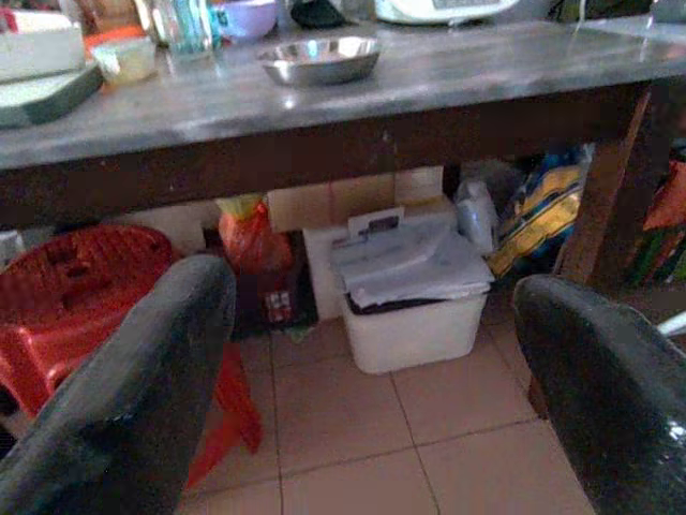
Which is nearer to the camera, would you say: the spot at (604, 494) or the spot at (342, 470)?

Closer: the spot at (604, 494)

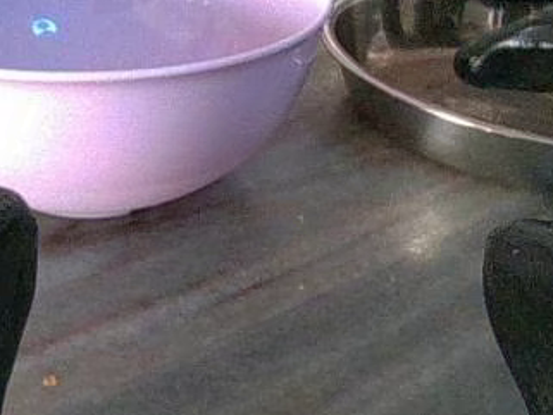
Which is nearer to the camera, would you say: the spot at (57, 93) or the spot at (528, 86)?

Closer: the spot at (57, 93)

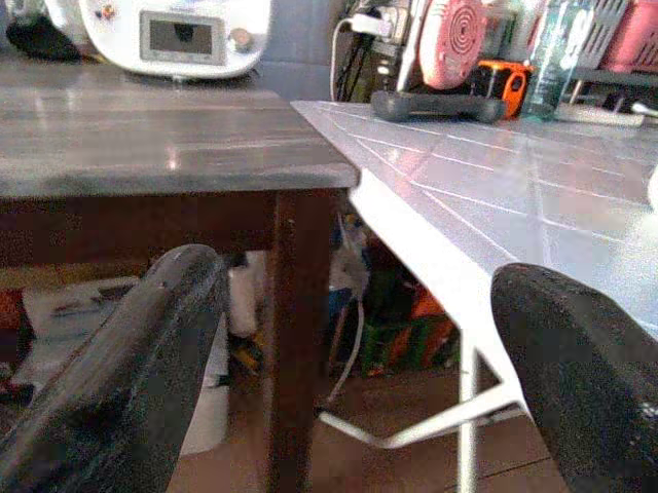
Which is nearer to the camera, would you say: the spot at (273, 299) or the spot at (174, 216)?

Closer: the spot at (174, 216)

